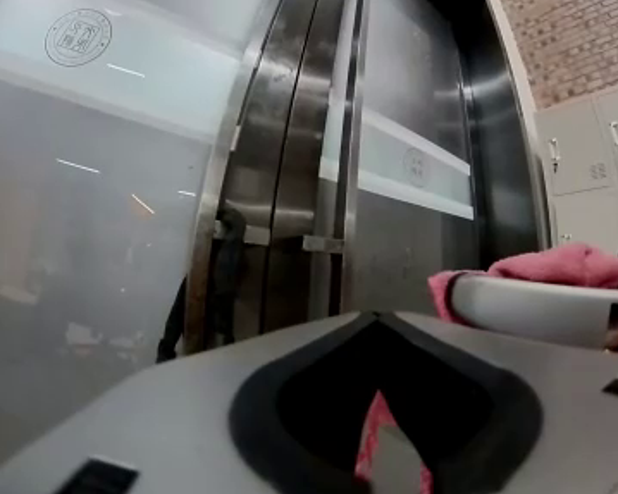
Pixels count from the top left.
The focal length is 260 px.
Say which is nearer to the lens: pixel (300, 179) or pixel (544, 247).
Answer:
Pixel (300, 179)
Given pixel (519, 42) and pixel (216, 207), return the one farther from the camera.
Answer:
Pixel (519, 42)
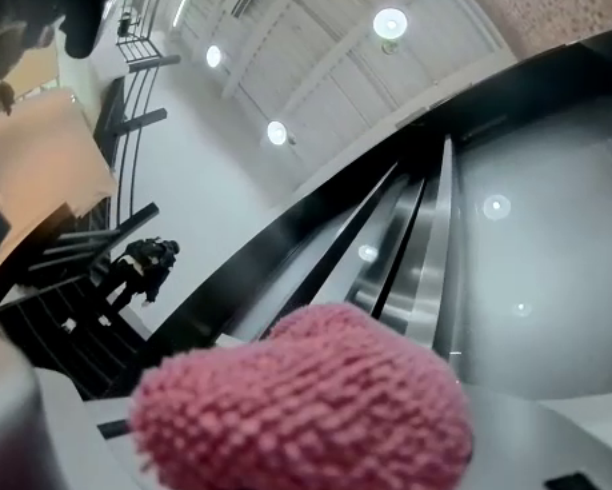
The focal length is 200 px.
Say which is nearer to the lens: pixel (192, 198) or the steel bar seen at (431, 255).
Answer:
The steel bar seen at (431, 255)
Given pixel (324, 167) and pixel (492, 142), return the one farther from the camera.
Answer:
Pixel (324, 167)
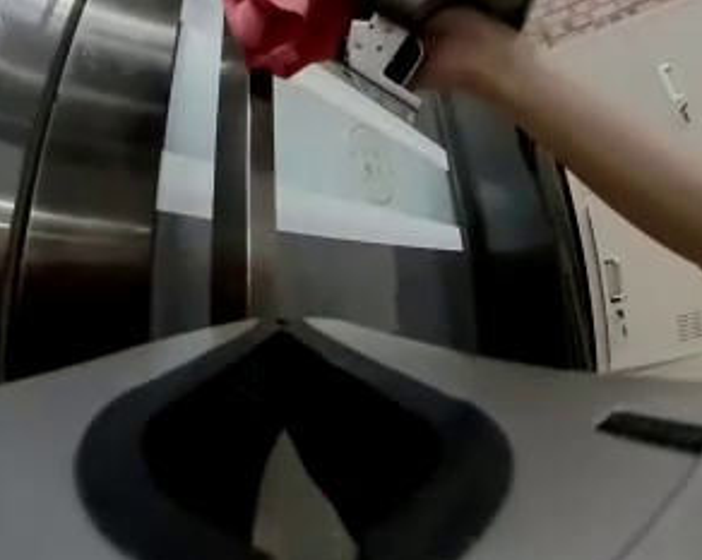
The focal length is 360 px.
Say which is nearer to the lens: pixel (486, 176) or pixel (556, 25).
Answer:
Pixel (486, 176)
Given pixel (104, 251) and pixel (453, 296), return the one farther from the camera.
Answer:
Pixel (453, 296)
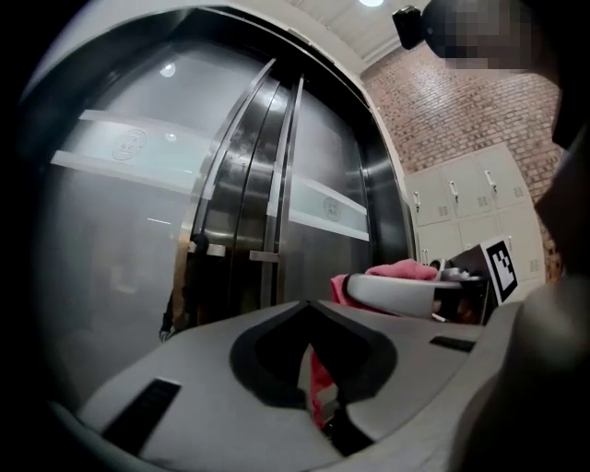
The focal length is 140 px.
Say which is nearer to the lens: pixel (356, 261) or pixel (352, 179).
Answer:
Pixel (356, 261)
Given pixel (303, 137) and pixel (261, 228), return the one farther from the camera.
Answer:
Pixel (303, 137)
